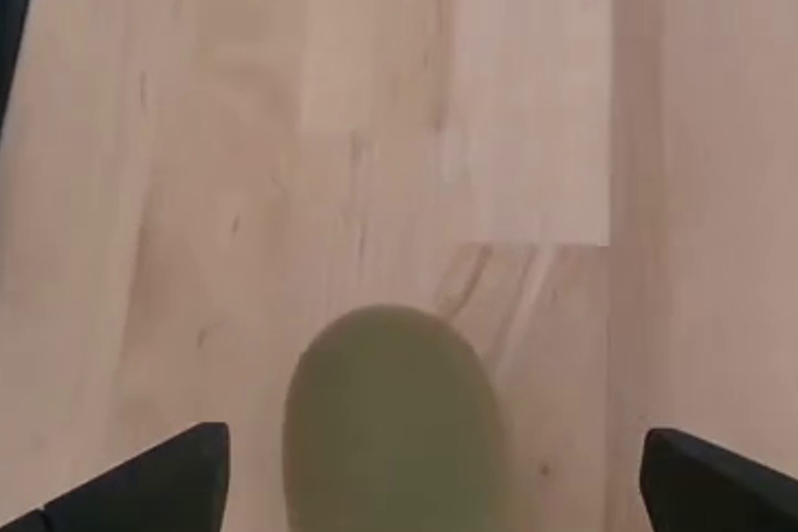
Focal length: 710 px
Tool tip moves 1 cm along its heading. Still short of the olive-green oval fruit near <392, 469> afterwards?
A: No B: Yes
B
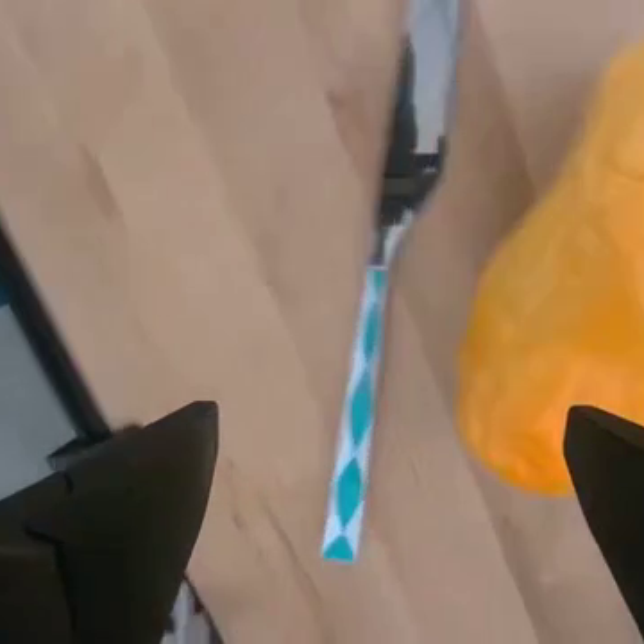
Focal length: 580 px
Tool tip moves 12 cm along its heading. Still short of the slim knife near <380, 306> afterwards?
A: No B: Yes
A
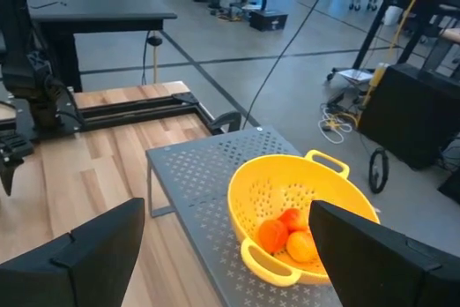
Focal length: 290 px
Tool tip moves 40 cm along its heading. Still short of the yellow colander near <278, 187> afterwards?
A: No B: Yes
A
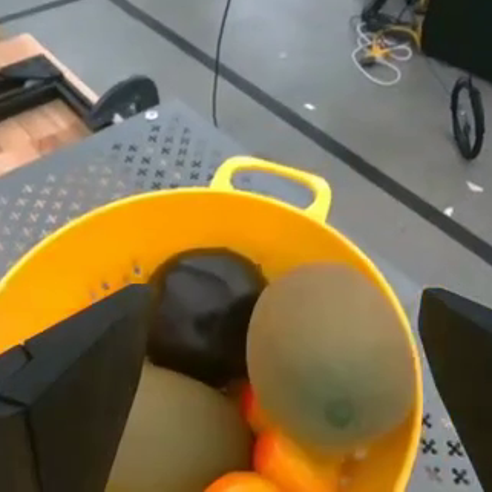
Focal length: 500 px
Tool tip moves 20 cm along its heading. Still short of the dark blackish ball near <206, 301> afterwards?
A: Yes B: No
B
